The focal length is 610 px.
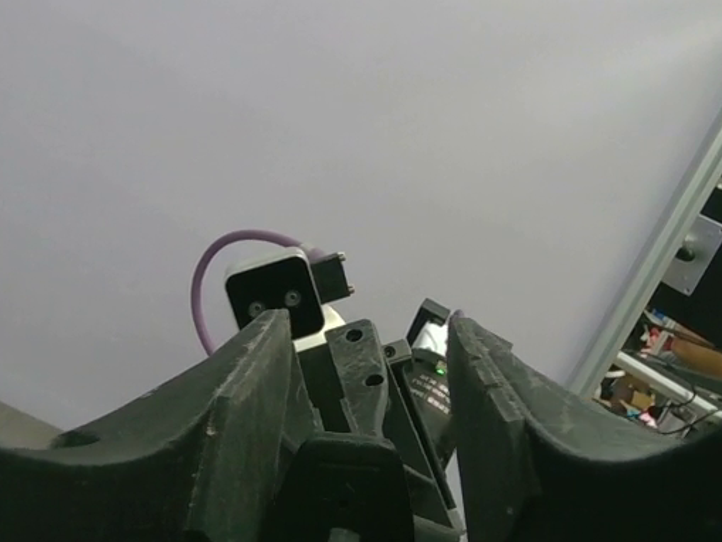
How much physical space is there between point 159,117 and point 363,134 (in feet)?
0.862

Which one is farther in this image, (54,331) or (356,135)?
(54,331)

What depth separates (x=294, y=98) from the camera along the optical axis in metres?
0.771

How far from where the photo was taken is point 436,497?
0.793 ft

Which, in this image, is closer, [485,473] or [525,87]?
[485,473]

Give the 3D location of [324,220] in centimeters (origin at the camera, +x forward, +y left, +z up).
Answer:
(80.0, 4.8, 6.6)

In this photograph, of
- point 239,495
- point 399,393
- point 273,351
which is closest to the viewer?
point 239,495

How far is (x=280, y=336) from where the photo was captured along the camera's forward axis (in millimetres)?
142

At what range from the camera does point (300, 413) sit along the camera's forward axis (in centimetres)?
23.5

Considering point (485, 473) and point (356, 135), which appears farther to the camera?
point (356, 135)

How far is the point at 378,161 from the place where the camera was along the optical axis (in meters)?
0.782

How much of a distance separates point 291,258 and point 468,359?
194 millimetres

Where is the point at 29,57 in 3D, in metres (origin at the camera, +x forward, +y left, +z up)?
(0.776, 0.422, 0.272)

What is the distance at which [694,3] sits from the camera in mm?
728

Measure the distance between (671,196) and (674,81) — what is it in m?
0.144

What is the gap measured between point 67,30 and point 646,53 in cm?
72.7

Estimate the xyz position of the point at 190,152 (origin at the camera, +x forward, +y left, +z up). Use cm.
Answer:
(79.0, 21.9, 15.3)

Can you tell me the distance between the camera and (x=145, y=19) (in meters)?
0.761

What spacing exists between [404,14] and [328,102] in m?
0.144

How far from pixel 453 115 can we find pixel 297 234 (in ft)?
0.828

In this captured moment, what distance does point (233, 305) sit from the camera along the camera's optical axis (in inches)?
11.81

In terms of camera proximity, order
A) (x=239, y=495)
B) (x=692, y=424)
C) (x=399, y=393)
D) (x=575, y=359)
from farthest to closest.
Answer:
(x=692, y=424)
(x=575, y=359)
(x=399, y=393)
(x=239, y=495)

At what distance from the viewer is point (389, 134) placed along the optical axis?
775 millimetres
